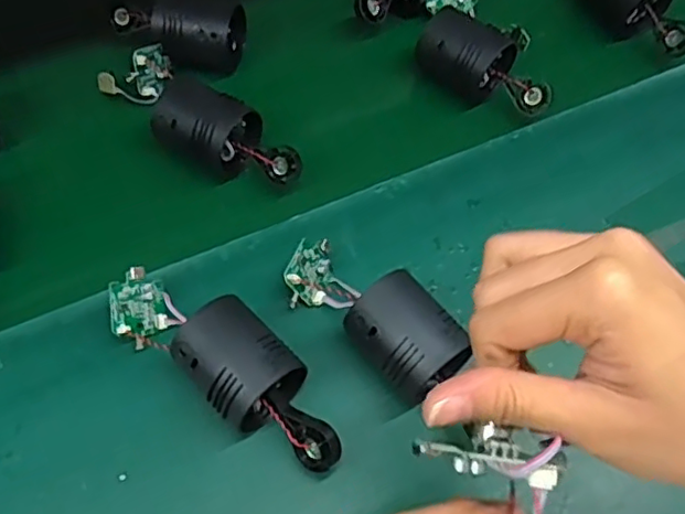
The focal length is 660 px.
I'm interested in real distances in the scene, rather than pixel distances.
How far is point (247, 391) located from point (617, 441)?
22.3 centimetres

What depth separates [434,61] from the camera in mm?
561

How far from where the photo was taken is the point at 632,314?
19.0 cm

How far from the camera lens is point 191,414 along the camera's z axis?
1.363ft

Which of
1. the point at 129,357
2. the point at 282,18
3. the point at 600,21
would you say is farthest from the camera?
the point at 282,18

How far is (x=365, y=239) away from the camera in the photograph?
48.9 cm

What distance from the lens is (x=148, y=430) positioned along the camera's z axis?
1.340ft

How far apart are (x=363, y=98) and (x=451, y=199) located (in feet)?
0.67

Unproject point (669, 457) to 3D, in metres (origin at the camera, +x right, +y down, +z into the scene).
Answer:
(0.098, 0.060, 0.198)

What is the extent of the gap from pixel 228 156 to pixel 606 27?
0.39m

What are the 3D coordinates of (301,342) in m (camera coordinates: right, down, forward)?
(-0.027, 0.057, 0.443)

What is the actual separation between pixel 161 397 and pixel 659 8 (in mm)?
545

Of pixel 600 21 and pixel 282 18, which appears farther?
pixel 282 18

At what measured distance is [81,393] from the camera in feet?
1.38

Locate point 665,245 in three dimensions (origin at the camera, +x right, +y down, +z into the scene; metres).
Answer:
(0.242, -0.009, 0.495)

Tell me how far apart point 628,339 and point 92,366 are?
0.35m

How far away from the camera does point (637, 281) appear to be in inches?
7.69

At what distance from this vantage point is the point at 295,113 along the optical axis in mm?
1074

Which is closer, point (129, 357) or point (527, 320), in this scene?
point (527, 320)

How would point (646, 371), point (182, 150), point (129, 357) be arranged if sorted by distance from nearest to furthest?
1. point (646, 371)
2. point (129, 357)
3. point (182, 150)

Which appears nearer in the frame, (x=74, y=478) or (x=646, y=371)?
(x=646, y=371)

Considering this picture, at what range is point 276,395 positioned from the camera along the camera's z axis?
0.39 meters

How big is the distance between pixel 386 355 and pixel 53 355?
0.22m
